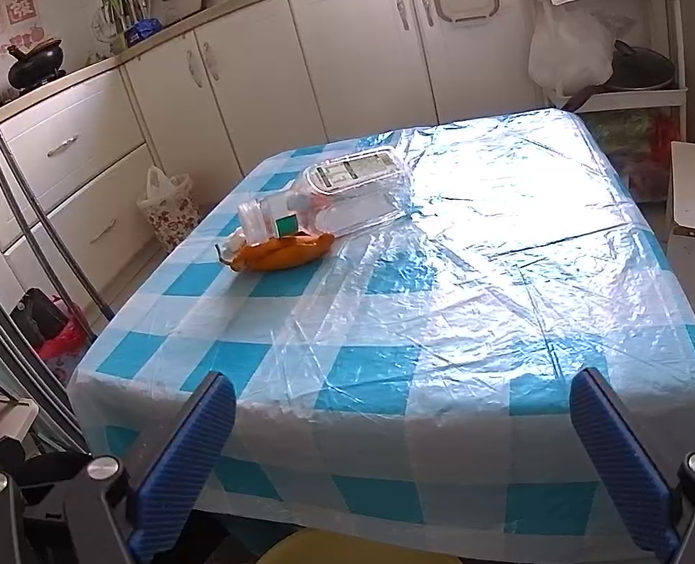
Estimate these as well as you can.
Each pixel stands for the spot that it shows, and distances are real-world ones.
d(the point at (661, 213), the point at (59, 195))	1802mm
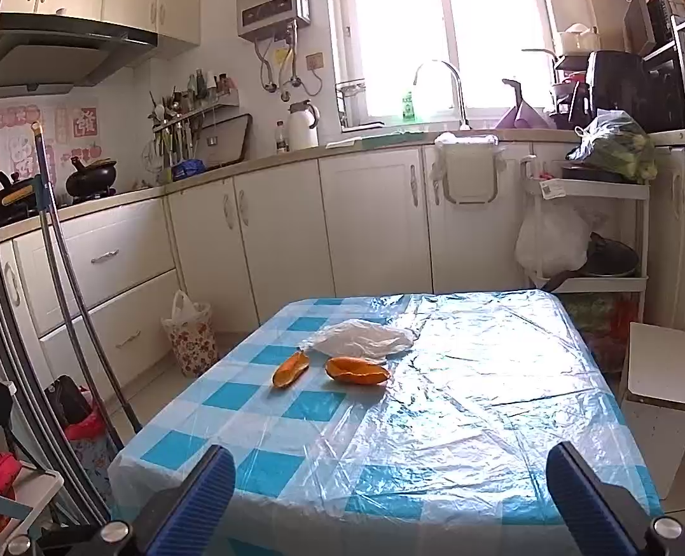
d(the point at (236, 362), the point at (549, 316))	467mm
